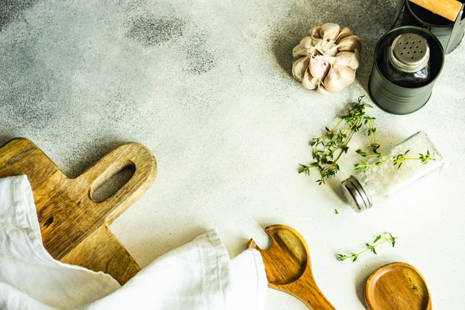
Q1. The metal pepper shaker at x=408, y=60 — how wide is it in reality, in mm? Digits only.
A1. 44

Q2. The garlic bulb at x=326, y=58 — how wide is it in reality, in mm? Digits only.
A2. 58

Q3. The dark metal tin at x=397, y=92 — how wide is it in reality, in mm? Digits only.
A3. 55

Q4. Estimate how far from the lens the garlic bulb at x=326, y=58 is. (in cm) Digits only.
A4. 65.1

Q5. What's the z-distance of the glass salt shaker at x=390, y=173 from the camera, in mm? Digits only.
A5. 634

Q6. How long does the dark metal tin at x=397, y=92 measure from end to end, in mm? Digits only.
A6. 78

